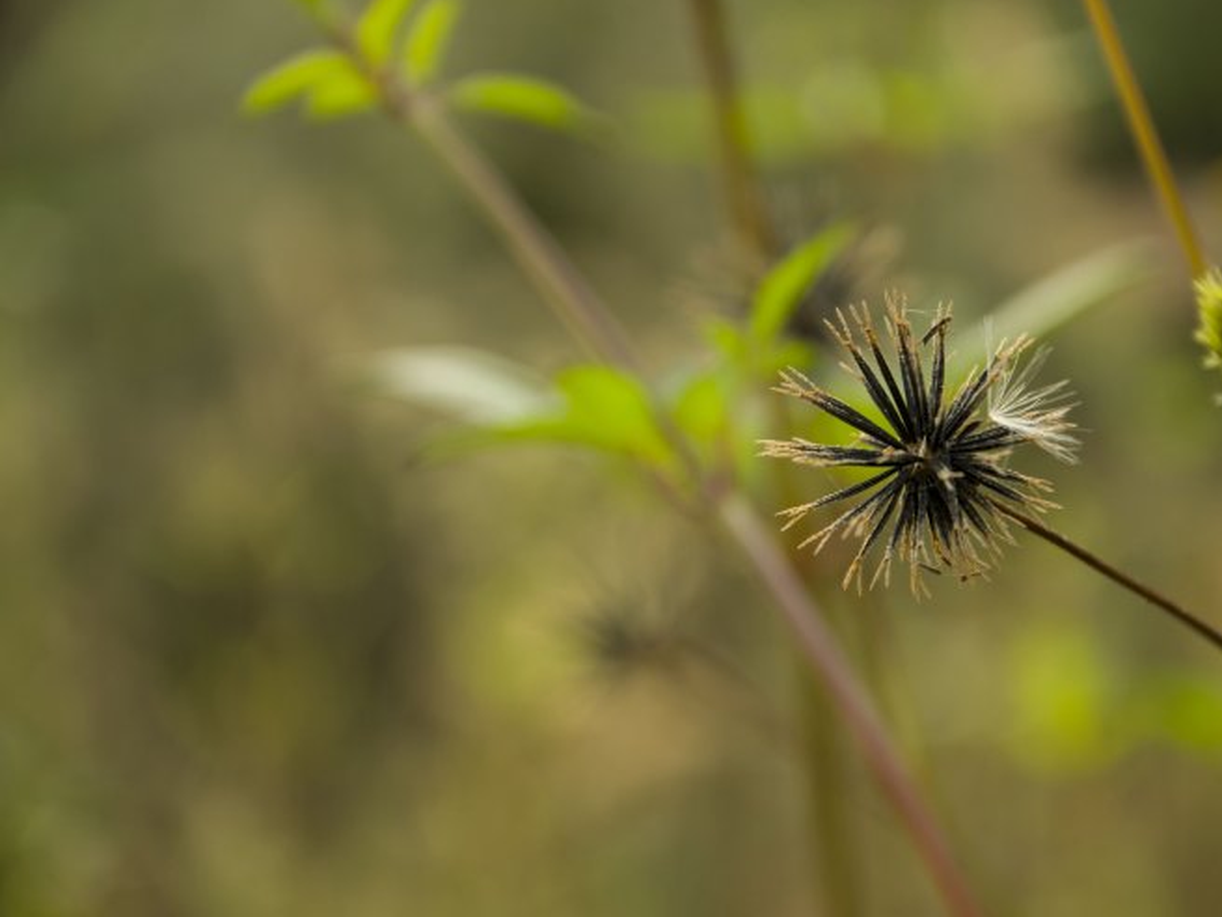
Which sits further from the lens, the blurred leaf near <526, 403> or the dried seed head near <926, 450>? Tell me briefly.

The blurred leaf is more distant.

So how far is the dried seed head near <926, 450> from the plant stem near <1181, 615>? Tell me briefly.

That's roughly 1.8 cm.

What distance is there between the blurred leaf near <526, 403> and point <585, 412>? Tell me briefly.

Close to 2.5 cm.

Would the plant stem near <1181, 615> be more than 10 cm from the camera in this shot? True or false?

true

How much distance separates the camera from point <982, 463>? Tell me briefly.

12.6 cm, roughly.

